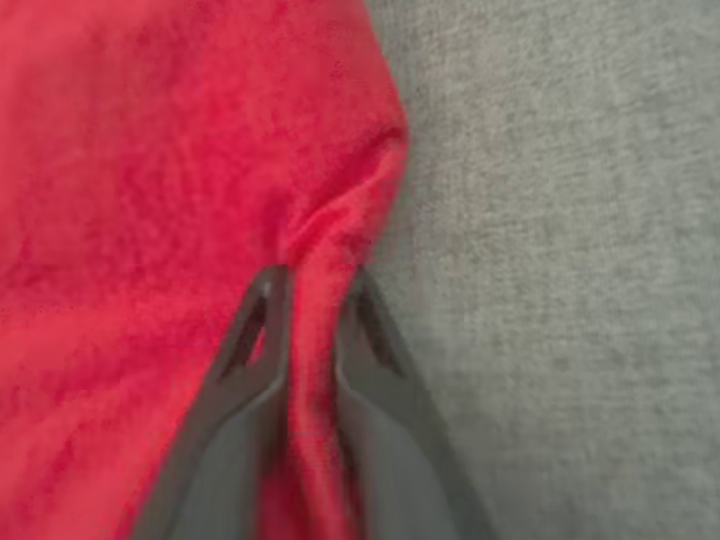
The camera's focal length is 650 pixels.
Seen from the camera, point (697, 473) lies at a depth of 7.9 centimetres.
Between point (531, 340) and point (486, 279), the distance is 1.0 centimetres.
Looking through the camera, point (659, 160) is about 8.8 centimetres away.
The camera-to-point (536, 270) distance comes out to 9.2 centimetres.
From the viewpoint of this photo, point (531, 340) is 9.0 centimetres away.
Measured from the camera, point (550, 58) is 9.9 centimetres away.
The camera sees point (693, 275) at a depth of 8.4 centimetres.
